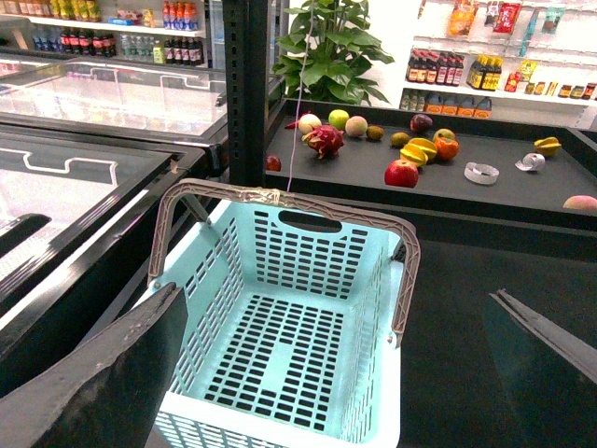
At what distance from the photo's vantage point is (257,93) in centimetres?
81.5

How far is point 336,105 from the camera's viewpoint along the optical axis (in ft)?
5.102

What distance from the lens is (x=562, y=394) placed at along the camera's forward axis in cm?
7.3

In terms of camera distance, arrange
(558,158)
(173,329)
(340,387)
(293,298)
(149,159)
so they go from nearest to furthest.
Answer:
(173,329), (340,387), (293,298), (149,159), (558,158)

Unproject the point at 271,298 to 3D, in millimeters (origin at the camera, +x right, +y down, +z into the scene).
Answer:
(-49, 127, 688)

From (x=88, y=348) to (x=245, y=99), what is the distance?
0.804 metres

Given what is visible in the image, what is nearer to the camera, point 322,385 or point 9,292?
point 9,292

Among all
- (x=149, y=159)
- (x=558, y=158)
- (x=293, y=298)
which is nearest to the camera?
(x=293, y=298)

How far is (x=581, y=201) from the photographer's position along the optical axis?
1043 millimetres

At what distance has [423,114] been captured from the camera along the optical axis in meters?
1.534

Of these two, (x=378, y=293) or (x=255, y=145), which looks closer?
(x=378, y=293)

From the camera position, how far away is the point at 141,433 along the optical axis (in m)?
0.080

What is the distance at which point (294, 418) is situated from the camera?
50.6 cm

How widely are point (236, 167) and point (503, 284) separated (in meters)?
0.644

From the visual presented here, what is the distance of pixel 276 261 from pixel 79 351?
611 millimetres

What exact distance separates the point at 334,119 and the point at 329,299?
96.4 centimetres

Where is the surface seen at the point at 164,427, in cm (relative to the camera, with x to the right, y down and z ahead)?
(-14.6, 21.6, 40.3)

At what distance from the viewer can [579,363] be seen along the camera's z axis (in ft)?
0.231

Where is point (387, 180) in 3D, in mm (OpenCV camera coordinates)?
(265, -145, 1107)

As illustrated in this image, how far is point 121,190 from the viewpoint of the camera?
0.690m

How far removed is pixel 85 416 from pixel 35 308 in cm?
46.7

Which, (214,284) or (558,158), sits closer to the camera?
(214,284)

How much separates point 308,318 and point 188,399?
34.9 centimetres
